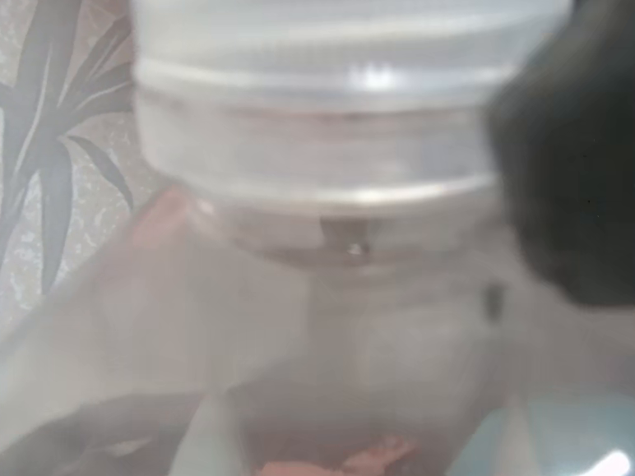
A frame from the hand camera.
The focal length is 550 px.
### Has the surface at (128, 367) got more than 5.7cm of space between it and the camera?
Yep.

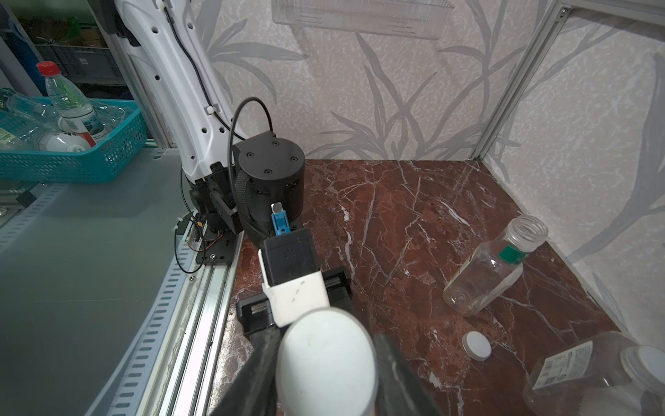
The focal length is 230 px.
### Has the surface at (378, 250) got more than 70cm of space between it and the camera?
Nope.

